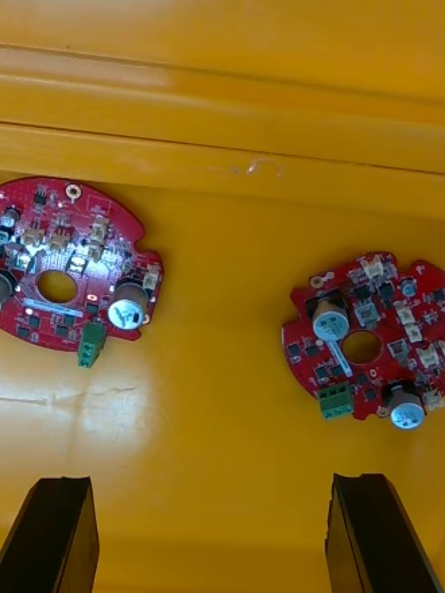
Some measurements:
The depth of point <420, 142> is 16.5cm.
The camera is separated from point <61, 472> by 30.4cm.
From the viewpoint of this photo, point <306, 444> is 29.9cm away.
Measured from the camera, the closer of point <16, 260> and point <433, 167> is point <433, 167>.
